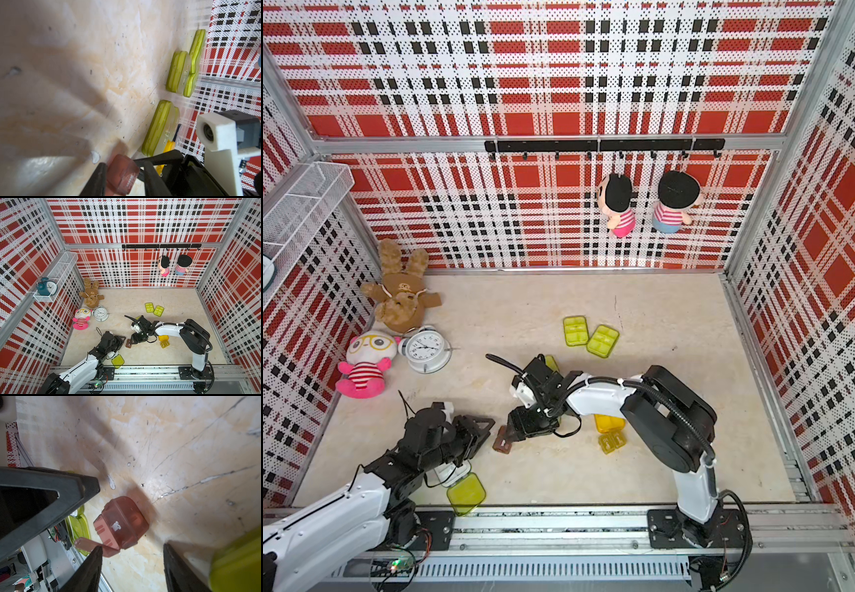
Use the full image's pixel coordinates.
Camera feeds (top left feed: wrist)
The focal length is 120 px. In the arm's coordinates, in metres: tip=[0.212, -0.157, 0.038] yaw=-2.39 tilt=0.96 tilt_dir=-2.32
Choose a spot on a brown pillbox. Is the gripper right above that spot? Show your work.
Brown pillbox: pixel (122, 178)
Spot straight below the gripper: (99, 152)
Gap right in the image ~ 0.006 m
Gap up in the image ~ -0.023 m
Image right, in the arm's axes = (cos(yaw), sin(yaw)) = (cos(-2.39), sin(-2.39)) = (-0.731, -0.683)
Image up, in the arm's axes = (-sin(yaw), cos(yaw)) = (0.683, -0.731)
Move = gap right * image right + gap up * image up = 0.006 * (-0.731, -0.683) + (-0.023) * (0.683, -0.731) = (-0.020, 0.013) m
New position = tip + move = (0.212, -0.157) + (-0.020, 0.013) = (0.192, -0.144) m
Distance to move = sqrt((-0.020)**2 + 0.013**2) = 0.024 m
Lined up (within 0.02 m)? 0.024 >= 0.02, so no
